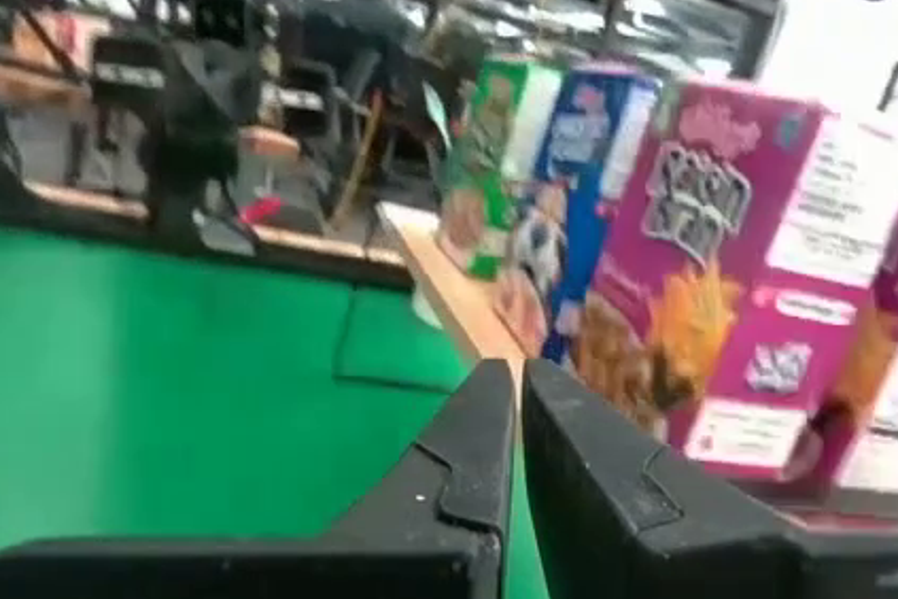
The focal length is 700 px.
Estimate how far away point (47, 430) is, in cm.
38.0
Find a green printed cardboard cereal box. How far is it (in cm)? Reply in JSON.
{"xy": [497, 145], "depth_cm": 37.9}
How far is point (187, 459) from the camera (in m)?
0.384
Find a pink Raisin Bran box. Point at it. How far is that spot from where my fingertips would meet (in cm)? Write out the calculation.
Where the fingertips would meet: at (531, 398), depth ≈ 10.9 cm
Pink Raisin Bran box: at (771, 183), depth ≈ 19.2 cm
Ahead = object depth - fingertip depth = 19.2 - 10.9 = 8.3 cm
Right of the fingertips ≈ 7.5 cm
Down from the fingertips ≈ -4.5 cm
Distance = sqrt(ahead^2 + right^2 + down^2) = sqrt(8.3^2 + 7.5^2 + (-4.5)^2) = 12.1 cm
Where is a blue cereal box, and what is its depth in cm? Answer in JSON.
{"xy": [606, 100], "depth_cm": 27.8}
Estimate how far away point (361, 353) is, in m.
0.595
